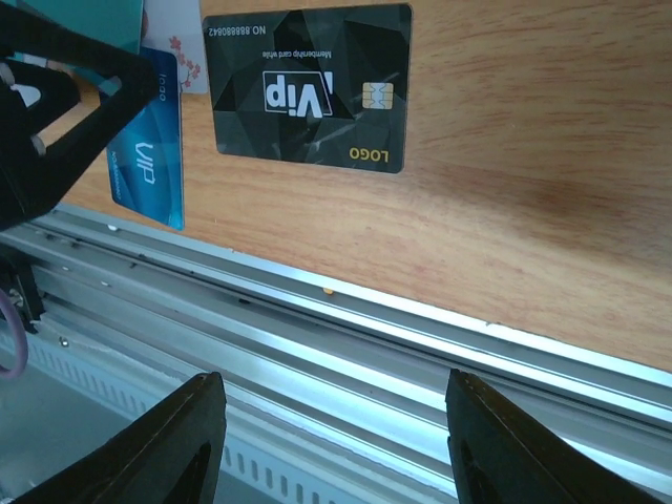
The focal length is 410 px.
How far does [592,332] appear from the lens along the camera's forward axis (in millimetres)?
137

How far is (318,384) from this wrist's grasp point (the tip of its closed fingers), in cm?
11.6

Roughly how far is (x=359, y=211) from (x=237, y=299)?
3.93 inches

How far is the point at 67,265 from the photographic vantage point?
0.279 metres

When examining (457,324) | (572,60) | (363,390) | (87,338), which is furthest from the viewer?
(87,338)

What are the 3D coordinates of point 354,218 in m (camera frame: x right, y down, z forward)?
(0.008, -0.012, 0.163)

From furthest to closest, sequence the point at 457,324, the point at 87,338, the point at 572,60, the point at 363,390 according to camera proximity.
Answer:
1. the point at 87,338
2. the point at 363,390
3. the point at 457,324
4. the point at 572,60

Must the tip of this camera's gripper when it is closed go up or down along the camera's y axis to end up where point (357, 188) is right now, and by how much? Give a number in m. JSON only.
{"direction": "up", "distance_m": 0.057}

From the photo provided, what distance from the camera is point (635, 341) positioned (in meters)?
0.132

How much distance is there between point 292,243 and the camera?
18.3 cm

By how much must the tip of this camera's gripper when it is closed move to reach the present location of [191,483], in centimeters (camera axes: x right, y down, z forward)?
(-2.9, 1.3, -1.4)

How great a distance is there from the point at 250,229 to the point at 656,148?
0.151 metres

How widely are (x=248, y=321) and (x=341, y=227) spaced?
0.274 ft

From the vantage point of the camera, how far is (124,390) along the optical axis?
0.984 feet

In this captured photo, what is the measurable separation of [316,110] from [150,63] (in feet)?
0.251

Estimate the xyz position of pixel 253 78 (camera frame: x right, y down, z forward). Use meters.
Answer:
(-0.031, -0.066, 0.160)

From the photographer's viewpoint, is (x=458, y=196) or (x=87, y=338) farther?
(x=87, y=338)

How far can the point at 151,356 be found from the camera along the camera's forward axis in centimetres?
27.1

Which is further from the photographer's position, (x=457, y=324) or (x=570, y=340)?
(x=457, y=324)

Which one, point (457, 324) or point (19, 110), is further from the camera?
point (457, 324)

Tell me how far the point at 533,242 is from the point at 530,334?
0.036m

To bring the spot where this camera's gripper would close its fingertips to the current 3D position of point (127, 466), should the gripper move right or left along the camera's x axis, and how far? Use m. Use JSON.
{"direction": "left", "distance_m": 0.030}

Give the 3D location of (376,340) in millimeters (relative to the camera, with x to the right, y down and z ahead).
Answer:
(20, 43, 195)

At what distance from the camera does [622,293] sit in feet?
0.422

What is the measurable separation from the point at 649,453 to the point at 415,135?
13.7cm

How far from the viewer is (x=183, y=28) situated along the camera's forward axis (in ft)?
0.545

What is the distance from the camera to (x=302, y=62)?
14.8cm
